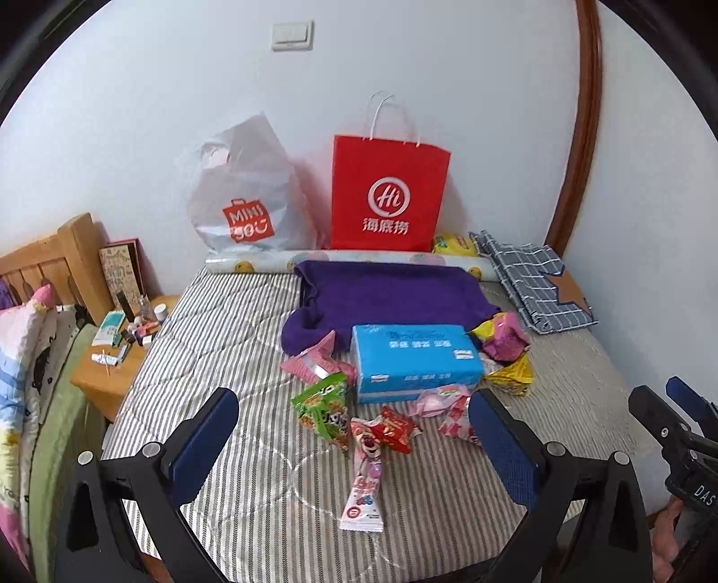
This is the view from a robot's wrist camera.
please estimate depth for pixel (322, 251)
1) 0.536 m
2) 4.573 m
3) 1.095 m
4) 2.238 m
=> 1
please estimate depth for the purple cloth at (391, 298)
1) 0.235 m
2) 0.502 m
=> 2
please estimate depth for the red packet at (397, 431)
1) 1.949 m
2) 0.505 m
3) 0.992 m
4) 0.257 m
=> 4
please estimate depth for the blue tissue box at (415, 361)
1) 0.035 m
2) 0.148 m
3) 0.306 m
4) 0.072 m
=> 3
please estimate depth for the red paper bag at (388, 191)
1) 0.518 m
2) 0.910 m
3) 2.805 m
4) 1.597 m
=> 1
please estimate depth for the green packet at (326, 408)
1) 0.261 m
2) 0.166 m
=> 1
